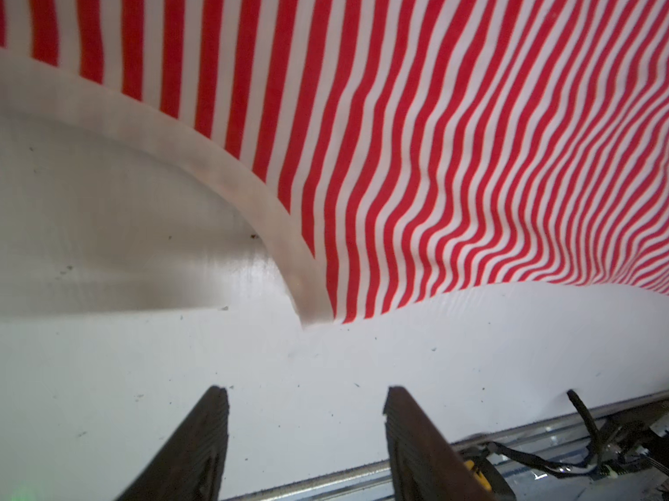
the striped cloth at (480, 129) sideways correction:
0.072 meters right.
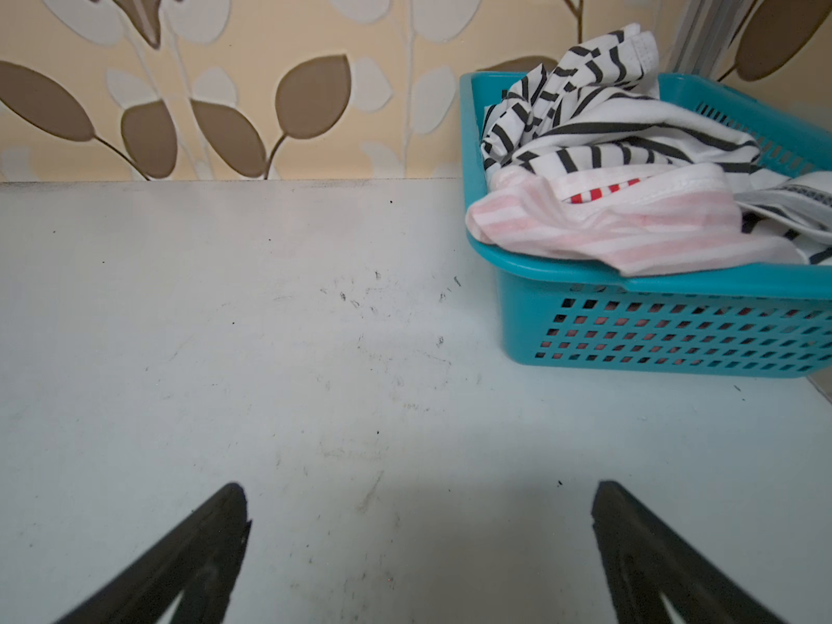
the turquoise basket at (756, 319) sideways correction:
0.171 meters right.
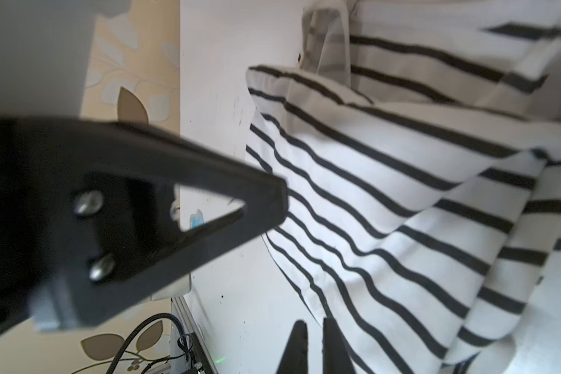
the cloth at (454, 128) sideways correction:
0.057 meters right.
